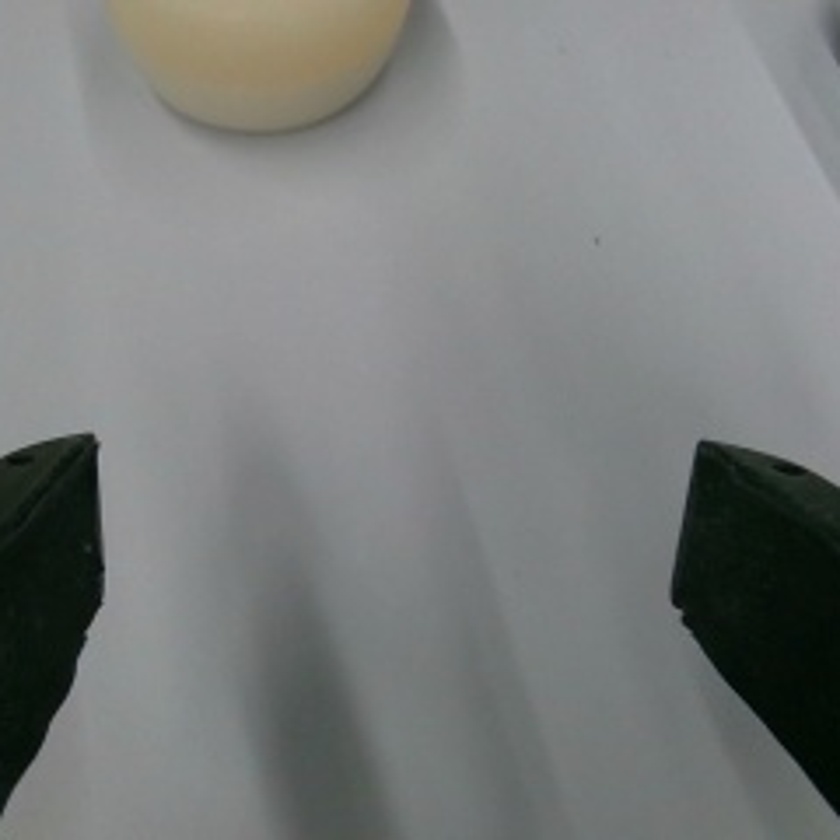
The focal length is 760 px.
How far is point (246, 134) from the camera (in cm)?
17.3
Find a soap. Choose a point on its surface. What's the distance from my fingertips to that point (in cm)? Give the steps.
Where the fingertips would meet: pixel (373, 463), depth ≈ 11.2 cm
Soap: pixel (260, 54), depth ≈ 14.2 cm
Ahead = object depth - fingertip depth = 14.2 - 11.2 = 3.0 cm
Right of the fingertips ≈ -1.9 cm
Down from the fingertips ≈ -7.5 cm
Straight-line distance = √(ahead² + right² + down²) = √(3.0² + (-1.9)² + (-7.5)²) = 8.3 cm
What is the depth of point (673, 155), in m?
0.17
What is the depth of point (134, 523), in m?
0.15
